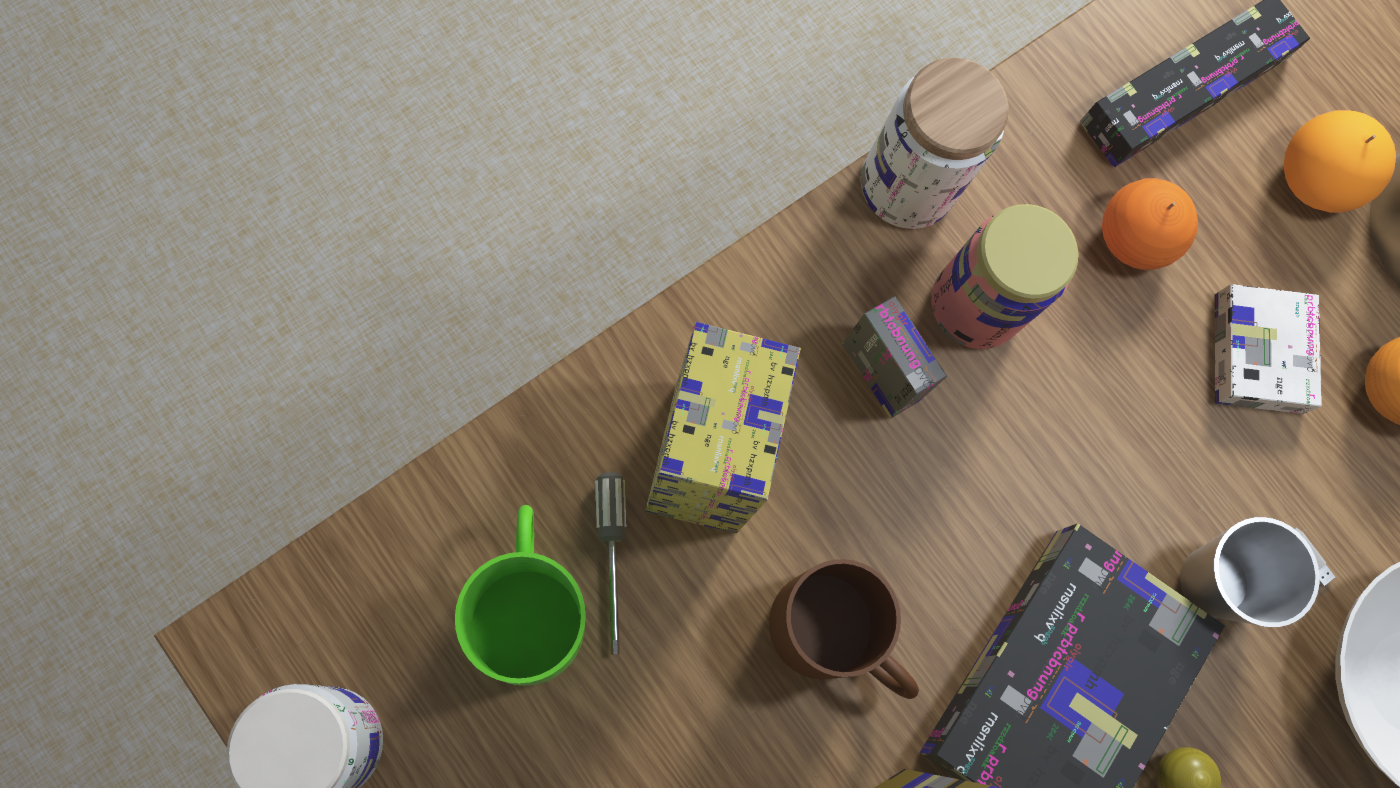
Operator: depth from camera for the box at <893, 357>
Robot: Approx. 899 mm
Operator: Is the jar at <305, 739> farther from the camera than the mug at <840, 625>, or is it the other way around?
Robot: The mug
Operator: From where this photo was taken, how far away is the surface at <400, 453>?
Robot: Approx. 1801 mm
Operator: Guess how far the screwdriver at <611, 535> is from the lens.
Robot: Approx. 910 mm
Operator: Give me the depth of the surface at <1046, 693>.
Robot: Approx. 888 mm
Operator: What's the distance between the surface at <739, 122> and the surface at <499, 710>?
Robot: Approx. 1264 mm
